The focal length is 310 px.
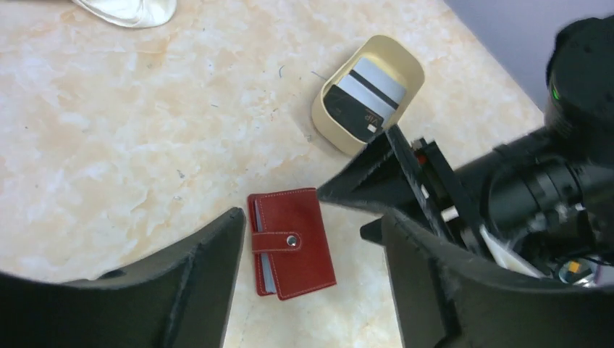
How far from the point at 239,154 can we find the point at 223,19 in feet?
0.64

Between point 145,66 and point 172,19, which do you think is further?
point 172,19

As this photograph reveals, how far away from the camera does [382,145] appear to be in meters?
0.23

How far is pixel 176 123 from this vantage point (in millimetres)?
337

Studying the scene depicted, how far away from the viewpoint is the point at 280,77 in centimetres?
40.8

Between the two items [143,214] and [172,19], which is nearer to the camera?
[143,214]

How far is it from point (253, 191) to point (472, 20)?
617 millimetres

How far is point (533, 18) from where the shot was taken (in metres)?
0.58

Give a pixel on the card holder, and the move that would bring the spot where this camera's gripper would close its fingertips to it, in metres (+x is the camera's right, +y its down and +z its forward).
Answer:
[294, 242], offset (-0.017, 0.048, 0.158)

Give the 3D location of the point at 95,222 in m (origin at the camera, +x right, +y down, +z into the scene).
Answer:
(-0.195, 0.044, 0.279)

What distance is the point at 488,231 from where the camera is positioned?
182 mm

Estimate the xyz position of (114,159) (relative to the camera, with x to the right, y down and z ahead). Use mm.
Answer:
(-193, -14, 303)

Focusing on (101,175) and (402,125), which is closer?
(101,175)

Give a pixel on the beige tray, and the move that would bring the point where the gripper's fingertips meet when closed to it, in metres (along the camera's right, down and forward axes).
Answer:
[329, 127], offset (0.021, -0.074, 0.223)

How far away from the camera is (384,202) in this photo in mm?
211

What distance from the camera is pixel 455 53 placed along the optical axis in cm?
56.5

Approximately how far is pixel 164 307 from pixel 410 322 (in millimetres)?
86

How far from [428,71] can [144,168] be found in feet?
1.48

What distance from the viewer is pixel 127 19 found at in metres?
0.35
